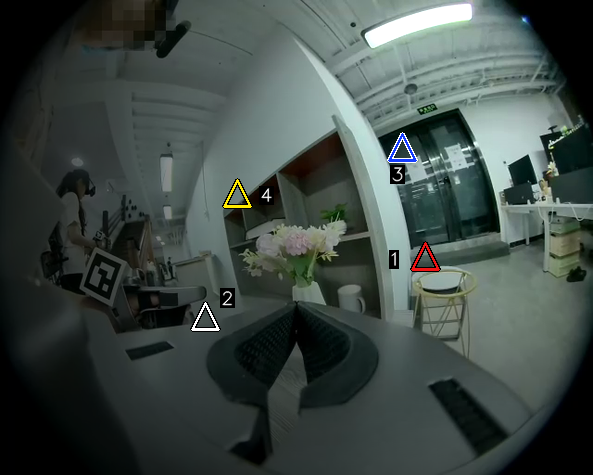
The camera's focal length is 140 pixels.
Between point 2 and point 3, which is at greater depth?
point 3

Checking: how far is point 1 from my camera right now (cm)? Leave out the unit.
208.0

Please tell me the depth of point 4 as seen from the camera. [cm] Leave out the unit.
97.8

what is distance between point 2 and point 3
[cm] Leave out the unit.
389.0

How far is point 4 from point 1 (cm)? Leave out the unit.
318.7

